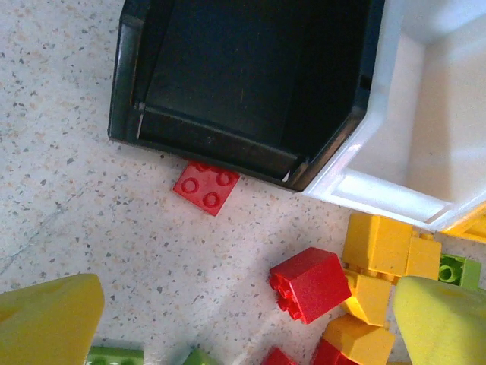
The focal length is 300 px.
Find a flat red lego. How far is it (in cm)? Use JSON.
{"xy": [206, 188], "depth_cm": 18.4}
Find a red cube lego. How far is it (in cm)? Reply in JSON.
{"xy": [311, 284], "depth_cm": 18.8}
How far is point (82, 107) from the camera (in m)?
0.18
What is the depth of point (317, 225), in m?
0.23
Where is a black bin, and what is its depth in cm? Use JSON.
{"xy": [243, 76], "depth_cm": 21.1}
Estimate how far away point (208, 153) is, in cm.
17.6
